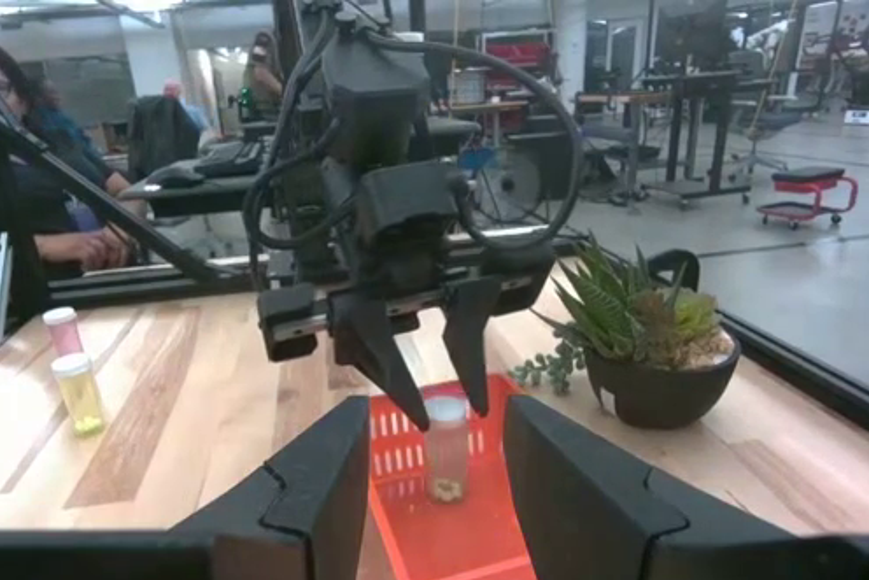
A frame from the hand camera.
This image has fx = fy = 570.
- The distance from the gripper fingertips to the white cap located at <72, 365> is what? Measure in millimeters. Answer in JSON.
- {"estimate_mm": 416}
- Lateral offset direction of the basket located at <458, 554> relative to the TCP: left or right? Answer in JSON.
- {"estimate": "right"}
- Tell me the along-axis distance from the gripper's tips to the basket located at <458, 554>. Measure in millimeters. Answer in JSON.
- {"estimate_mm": 149}
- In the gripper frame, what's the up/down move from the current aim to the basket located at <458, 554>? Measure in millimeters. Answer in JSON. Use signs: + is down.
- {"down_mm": 175}
